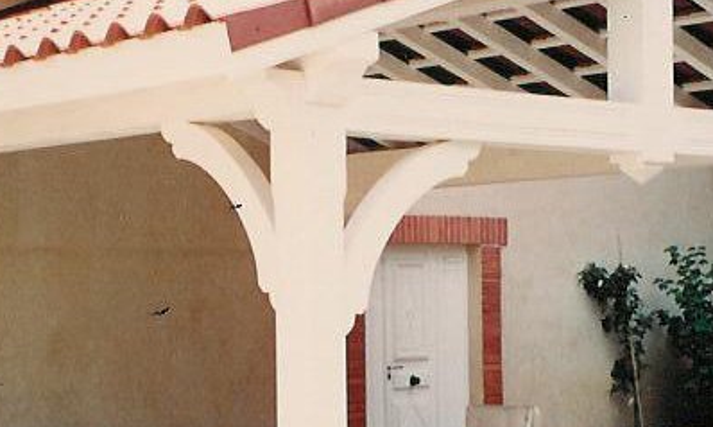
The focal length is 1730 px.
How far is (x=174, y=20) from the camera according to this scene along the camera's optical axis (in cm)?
661

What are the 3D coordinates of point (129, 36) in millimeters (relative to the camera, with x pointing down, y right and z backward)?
(-693, -890, -6767)

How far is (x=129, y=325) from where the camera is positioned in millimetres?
11749

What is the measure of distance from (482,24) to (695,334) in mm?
5858

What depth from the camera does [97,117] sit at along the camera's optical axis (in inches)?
301

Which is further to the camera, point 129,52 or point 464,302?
point 464,302

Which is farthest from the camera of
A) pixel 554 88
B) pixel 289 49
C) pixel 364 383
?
pixel 364 383

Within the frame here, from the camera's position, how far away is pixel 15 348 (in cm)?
1115

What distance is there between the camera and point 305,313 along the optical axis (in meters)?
6.77

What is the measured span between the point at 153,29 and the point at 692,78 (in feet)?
15.2

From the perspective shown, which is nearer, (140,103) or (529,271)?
(140,103)

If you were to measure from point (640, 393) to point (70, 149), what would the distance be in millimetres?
6252

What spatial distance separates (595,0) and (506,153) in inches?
43.4

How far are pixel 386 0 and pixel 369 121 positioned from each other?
1.72ft

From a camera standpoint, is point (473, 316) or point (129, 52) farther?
point (473, 316)

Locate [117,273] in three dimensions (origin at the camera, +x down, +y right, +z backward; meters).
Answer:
(0.41, -1.63, -11.70)

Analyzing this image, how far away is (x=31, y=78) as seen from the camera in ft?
24.3

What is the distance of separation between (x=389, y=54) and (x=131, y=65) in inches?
169

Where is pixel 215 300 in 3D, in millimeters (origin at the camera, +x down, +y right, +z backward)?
(621, -1006, -12304)

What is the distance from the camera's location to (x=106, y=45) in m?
6.93

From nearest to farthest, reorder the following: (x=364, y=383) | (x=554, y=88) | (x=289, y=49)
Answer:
(x=289, y=49) < (x=554, y=88) < (x=364, y=383)

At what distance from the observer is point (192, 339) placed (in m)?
12.2

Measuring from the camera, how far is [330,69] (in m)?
6.67
